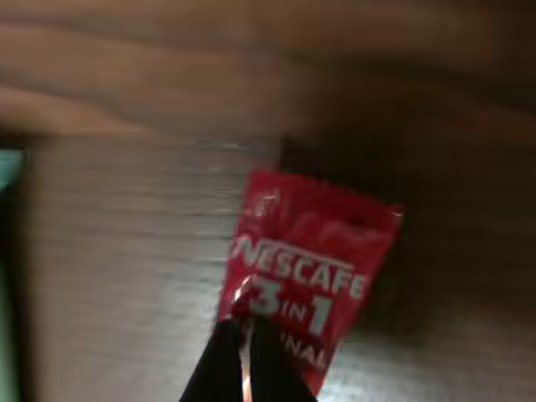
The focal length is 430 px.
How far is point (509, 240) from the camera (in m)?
0.09
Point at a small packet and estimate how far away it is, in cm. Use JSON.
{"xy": [315, 232], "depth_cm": 8.7}
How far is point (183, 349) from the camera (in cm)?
11.8
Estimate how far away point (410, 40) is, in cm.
9.3
